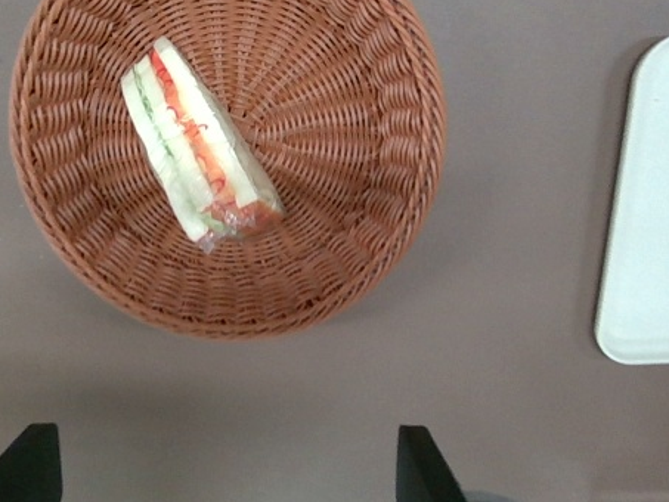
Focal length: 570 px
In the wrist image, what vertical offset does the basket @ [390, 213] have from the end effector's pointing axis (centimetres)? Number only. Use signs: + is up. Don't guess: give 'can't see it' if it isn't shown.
3.7

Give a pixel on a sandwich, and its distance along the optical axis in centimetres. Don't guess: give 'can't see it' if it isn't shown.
[200, 142], 34.2 centimeters

